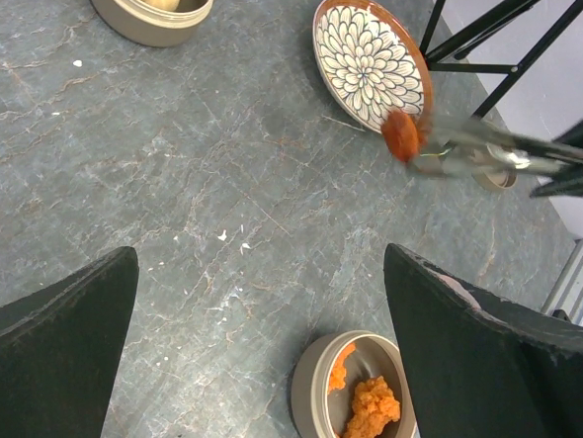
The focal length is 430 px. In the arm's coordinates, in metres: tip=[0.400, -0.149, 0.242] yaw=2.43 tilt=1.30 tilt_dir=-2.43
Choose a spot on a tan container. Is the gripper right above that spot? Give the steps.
Tan container: at (151, 27)
Where the gripper would land: (127, 322)
Offset right in the picture ≈ -0.016 m, ignoring height (the point only appears right of the landing spot because of the viewpoint)
Offset up in the picture ≈ 0.256 m
Picture right, in the arm's axes = (cos(yaw), sin(yaw)) = (cos(2.43), sin(2.43)) = (-0.757, 0.653)
Picture up, in the arm's axes = (-sin(yaw), cos(yaw)) = (-0.653, -0.757)
Move = offset right * picture right + offset up * picture up = -0.016 * (-0.757, 0.653) + 0.256 * (-0.653, -0.757) = (-0.155, -0.204) m
New position = tip + move = (0.400, -0.149) + (-0.155, -0.204) = (0.245, -0.353) m
Distance to move = sqrt((-0.155)^2 + (-0.204)^2) = 0.256 m
Lined up (within 0.02 m)? 0.256 >= 0.02, so no
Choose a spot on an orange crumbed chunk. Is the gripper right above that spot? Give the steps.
Orange crumbed chunk: at (375, 407)
Where the gripper would land: (127, 322)
Offset right in the picture ≈ 0.229 m
Offset up in the picture ≈ -0.068 m
Picture right, in the arm's axes = (cos(yaw), sin(yaw)) = (cos(2.43), sin(2.43)) = (-0.757, 0.653)
Picture up, in the arm's axes = (-sin(yaw), cos(yaw)) = (-0.653, -0.757)
Move = offset right * picture right + offset up * picture up = 0.229 * (-0.757, 0.653) + (-0.068) * (-0.653, -0.757) = (-0.129, 0.201) m
New position = tip + move = (0.400, -0.149) + (-0.129, 0.201) = (0.271, 0.052) m
Distance to move = sqrt((-0.129)^2 + 0.201^2) = 0.239 m
Lined up (within 0.02 m)? 0.239 >= 0.02, so no
